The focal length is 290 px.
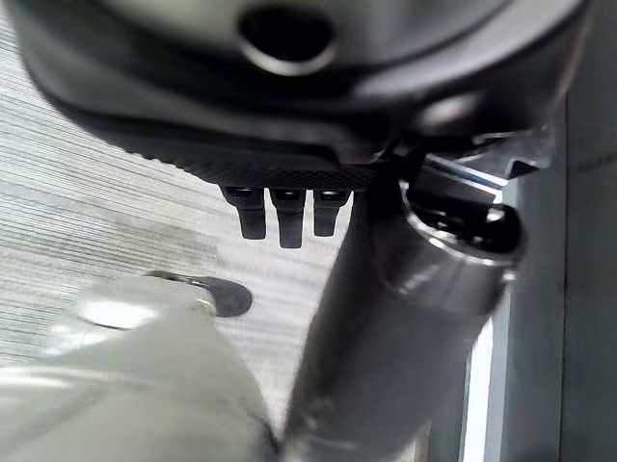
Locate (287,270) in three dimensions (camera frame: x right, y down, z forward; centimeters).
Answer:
(-6.9, 5.7, 57.6)

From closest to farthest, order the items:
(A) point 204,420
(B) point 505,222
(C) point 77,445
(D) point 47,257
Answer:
(B) point 505,222, (C) point 77,445, (A) point 204,420, (D) point 47,257

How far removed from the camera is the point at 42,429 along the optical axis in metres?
0.128

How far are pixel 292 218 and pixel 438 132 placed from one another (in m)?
0.113

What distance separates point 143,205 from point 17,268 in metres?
0.189

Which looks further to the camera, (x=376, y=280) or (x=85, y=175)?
(x=85, y=175)

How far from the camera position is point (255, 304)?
0.546m

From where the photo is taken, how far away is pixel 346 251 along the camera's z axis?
6.9 cm

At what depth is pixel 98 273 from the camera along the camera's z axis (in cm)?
46.2

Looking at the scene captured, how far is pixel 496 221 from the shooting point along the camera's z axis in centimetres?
6.3

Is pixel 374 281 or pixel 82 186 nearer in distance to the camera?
pixel 374 281

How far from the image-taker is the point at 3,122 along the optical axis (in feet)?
1.408

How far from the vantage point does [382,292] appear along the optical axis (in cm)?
6.1

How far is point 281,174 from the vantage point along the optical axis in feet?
0.236

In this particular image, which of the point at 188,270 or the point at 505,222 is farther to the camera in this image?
the point at 188,270

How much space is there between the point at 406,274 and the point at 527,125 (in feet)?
0.109

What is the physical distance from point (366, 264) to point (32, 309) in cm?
57.7

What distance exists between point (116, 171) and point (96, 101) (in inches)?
21.00

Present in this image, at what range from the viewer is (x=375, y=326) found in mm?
63

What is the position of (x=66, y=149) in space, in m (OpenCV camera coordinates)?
(-0.403, -0.146, 0.458)

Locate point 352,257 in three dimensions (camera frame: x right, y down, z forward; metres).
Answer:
(0.007, 0.003, 0.066)

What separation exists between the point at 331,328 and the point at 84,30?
0.226 feet

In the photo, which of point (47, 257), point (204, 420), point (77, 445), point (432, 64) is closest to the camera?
point (432, 64)
